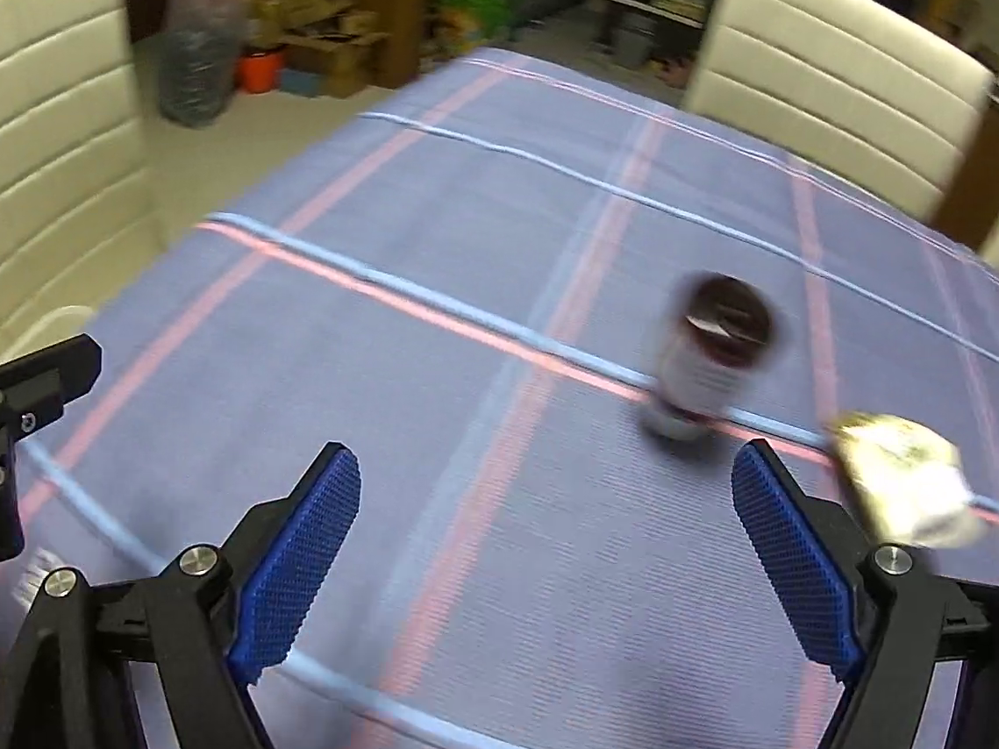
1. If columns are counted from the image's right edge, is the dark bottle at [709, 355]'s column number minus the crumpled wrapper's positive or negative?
positive
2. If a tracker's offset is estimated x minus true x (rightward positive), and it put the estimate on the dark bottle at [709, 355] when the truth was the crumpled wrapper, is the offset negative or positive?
negative
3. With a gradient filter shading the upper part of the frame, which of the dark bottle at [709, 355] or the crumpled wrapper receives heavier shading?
the dark bottle
